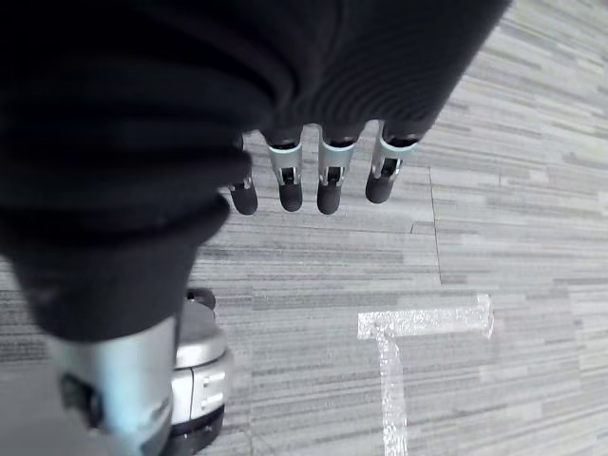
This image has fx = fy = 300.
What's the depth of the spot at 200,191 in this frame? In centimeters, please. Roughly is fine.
Its depth is about 10 cm.

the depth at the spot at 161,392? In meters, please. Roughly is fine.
The spot at 161,392 sits about 0.16 m away.

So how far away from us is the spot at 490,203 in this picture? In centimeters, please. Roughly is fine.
Its depth is about 78 cm.

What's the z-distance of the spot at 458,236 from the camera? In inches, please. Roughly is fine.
About 29 in from the camera.

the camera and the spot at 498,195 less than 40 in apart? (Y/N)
Y.

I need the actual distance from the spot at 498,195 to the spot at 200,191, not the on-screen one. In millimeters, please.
~911 mm

